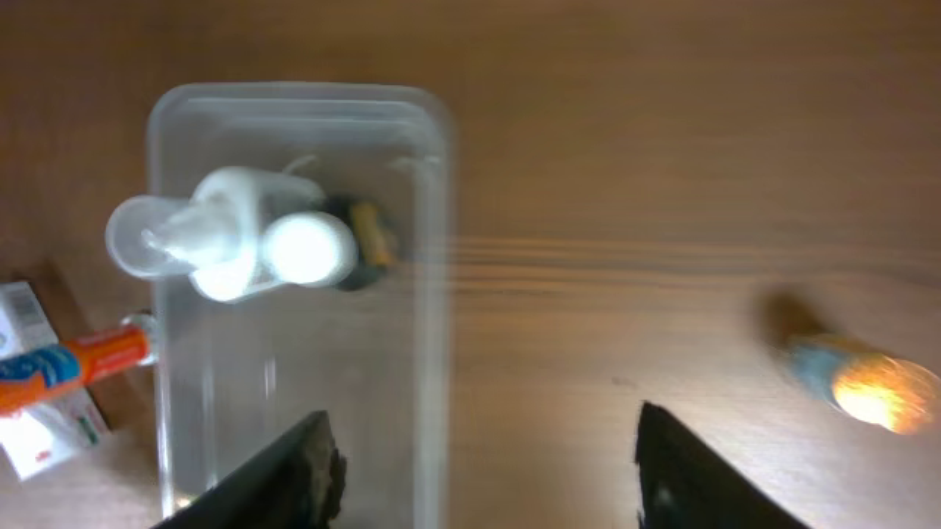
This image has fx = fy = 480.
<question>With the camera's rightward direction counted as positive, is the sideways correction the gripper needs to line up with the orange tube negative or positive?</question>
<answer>Negative</answer>
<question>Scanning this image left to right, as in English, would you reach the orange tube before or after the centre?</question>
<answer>Before</answer>
